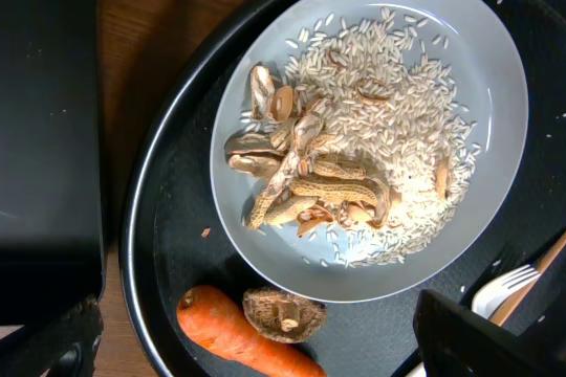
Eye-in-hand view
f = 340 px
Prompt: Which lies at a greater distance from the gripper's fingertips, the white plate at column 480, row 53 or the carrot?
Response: the white plate

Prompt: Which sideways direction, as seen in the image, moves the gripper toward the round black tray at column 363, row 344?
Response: right

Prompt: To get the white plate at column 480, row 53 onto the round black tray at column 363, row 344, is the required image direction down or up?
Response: down

